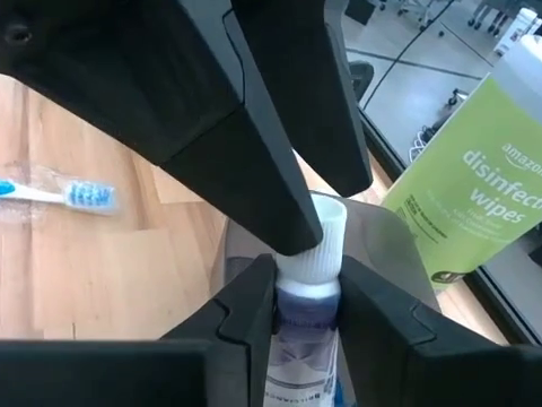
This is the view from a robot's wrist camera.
Check whether the distance from the camera to the cap at (322, 251) exceeds 12 centimetres. -> No.
Taking 3 centimetres as the threshold, is the surface at (132, 122) beyond it from the camera? -> Yes.
Which object has the greater depth, the surface at (201, 323) or the surface at (363, 235)? -> The surface at (363, 235).
In this picture, how far from the camera is the surface at (239, 297), in cm? -> 7.6 centimetres.
What's the distance to the surface at (33, 129) from the camera position, in cm? -> 31.5 centimetres.
How far is the surface at (418, 79) from where the picture was taken, in cm? -> 337.1 centimetres.
Say the depth of the surface at (535, 253). (in cm) -> 205.0 centimetres.
